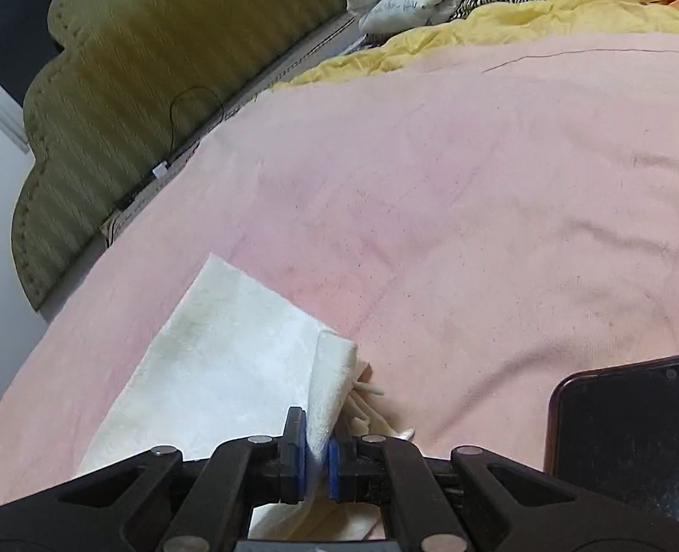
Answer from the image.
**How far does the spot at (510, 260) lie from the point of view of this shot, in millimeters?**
179 millimeters

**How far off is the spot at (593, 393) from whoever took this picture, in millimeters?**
122 millimeters

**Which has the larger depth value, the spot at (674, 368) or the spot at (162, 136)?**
the spot at (162, 136)

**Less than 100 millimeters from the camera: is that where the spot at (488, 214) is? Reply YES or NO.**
NO

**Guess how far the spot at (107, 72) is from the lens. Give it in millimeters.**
1221 millimeters

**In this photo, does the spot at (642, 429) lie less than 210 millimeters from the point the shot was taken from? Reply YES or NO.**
YES

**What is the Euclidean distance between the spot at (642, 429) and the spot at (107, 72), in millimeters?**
1592 millimeters

